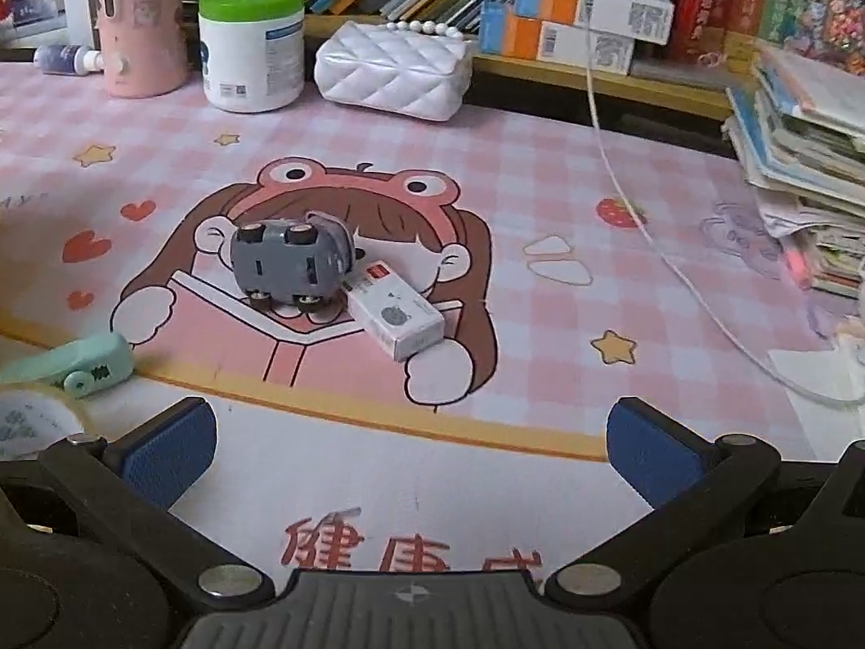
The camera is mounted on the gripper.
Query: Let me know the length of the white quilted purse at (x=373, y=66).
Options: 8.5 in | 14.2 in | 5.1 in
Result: 5.1 in
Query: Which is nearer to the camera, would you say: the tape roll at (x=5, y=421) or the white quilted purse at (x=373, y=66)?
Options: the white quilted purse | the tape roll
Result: the tape roll
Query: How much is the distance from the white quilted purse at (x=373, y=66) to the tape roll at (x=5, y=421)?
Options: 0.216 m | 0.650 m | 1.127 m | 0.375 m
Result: 0.375 m
